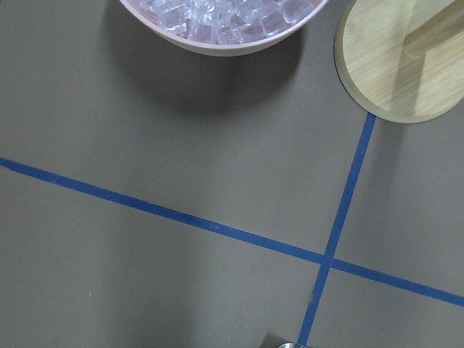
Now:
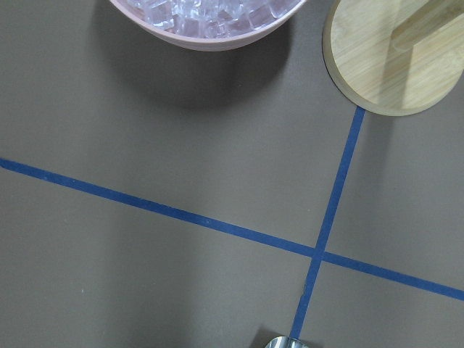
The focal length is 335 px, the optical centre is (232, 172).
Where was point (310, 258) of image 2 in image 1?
[319, 265]
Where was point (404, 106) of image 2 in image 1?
[416, 114]
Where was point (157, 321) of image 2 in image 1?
[164, 326]
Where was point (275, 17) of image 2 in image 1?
[288, 23]
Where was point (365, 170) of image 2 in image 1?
[375, 177]
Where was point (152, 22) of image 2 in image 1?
[164, 27]
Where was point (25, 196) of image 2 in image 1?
[33, 199]
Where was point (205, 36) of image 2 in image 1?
[218, 42]
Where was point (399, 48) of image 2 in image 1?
[412, 54]
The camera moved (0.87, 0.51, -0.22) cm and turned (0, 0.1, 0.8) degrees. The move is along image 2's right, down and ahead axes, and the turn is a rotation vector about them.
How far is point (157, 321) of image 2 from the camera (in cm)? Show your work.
Same point in image 1: (164, 326)
Lens distortion: small
Without the rotation = (164, 326) rotated by (0, -0.1, -0.8) degrees = (166, 327)
Disparity in x = 166 - 157 = 9 px, too small to triangulate
Estimated depth ≈ 34.2 cm
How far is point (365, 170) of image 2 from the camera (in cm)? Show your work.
Same point in image 1: (375, 177)
Lens distortion: small
Without the rotation = (375, 177) rotated by (0, -0.1, -0.8) degrees = (374, 175)
Disparity in x = 374 - 365 = 9 px, too small to triangulate
Estimated depth ≈ 35.0 cm
